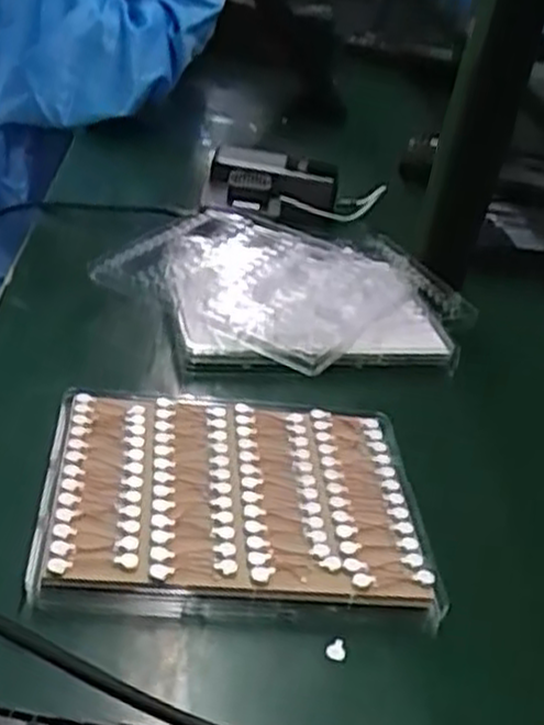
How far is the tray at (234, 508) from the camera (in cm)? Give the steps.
Opposite edges: (28, 560), (437, 571)
True size ≈ 23.7 cm
Apparent size = √((437 − 28)² + (571 − 560)²) = 409 px
Focal length ≈ 850 px
Distance from the camera = focal length × true size / apparent size = 850 × 23.7 / 409 = 49.3 cm
